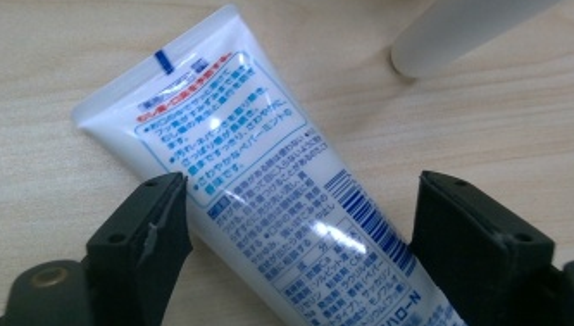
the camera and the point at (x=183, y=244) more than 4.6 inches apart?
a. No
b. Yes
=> a.
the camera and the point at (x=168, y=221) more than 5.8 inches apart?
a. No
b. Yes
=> a.
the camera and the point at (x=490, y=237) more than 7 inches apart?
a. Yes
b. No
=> b.
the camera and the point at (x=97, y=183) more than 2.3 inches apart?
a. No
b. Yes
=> b.
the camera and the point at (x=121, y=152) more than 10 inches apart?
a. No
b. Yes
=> a.
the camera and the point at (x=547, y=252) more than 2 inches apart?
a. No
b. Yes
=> b.
